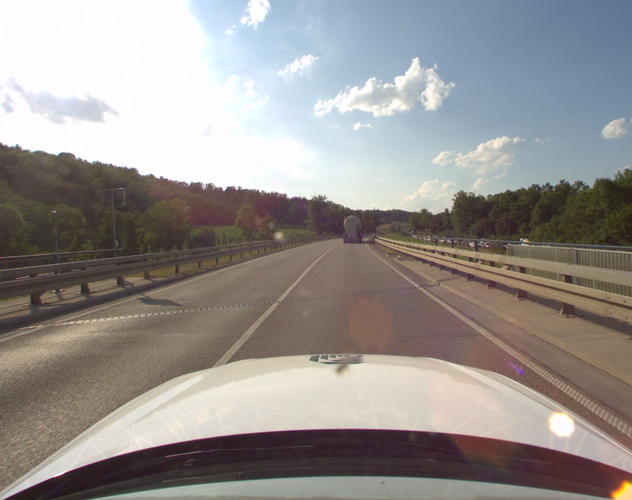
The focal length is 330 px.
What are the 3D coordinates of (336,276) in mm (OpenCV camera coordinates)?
(763, 919, 11830)

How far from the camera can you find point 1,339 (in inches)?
208

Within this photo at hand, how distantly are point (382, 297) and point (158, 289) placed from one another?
643 cm

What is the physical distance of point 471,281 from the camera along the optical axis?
29.1 ft

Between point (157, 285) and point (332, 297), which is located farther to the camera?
point (157, 285)

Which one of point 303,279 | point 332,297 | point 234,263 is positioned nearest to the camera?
point 332,297

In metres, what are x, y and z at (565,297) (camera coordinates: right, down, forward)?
(3.73, 0.69, 4.76)

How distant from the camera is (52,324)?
608 cm

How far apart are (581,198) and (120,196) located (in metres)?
80.8

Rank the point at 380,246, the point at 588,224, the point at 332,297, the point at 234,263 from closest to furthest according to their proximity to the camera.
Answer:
1. the point at 332,297
2. the point at 234,263
3. the point at 380,246
4. the point at 588,224

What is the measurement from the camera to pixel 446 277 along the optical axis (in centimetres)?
997

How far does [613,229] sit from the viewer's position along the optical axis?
189ft

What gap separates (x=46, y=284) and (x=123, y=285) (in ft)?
8.76

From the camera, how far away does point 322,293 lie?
8.55m

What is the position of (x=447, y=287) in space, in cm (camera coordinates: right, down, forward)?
(351, 98, 866)

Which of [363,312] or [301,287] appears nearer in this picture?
[363,312]

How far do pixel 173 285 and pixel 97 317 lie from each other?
407cm

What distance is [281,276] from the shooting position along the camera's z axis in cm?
1194

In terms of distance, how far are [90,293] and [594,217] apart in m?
82.3

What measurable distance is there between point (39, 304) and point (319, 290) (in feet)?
20.4

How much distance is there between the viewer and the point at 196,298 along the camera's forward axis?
836 centimetres

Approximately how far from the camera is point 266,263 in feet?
56.1

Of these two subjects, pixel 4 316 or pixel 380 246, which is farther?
pixel 380 246
